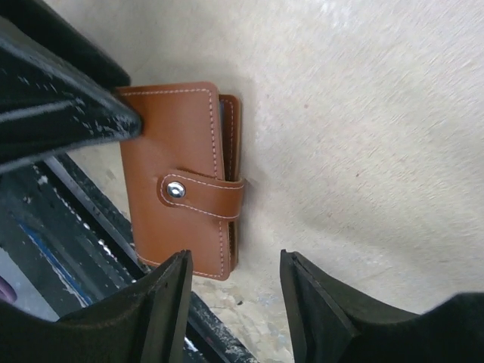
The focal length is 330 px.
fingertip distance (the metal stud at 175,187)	4.9 cm
